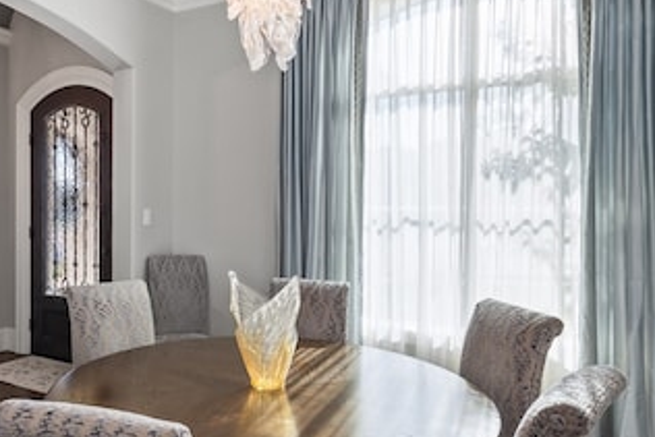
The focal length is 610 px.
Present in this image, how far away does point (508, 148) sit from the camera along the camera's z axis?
3434mm

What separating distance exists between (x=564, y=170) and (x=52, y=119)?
400 cm

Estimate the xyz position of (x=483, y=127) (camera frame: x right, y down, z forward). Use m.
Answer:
(0.80, -0.49, 3.48)

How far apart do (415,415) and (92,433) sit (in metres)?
1.07

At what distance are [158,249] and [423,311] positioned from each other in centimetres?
188

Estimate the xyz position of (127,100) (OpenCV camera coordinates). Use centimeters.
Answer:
(-139, -82, 405)

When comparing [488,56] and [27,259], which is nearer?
[488,56]

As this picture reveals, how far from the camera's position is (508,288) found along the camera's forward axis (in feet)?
11.3

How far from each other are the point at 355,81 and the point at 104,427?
10.0 ft

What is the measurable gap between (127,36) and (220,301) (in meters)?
1.95

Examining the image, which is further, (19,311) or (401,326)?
(19,311)

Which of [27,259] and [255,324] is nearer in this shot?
[255,324]

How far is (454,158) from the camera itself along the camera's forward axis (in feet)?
11.7

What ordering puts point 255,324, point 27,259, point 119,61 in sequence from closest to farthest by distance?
1. point 255,324
2. point 119,61
3. point 27,259

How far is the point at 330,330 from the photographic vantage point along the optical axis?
302 cm

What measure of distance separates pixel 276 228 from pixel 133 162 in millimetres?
1101

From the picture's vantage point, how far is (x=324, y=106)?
3.80 m

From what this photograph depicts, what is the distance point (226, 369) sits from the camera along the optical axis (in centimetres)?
223

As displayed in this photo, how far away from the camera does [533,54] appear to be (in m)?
3.39

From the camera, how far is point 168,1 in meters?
4.29

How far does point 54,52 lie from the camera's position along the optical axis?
195 inches

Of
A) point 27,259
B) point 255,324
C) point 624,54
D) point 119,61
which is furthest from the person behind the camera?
point 27,259

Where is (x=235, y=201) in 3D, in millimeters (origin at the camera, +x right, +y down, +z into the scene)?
(-660, -119, 4243)
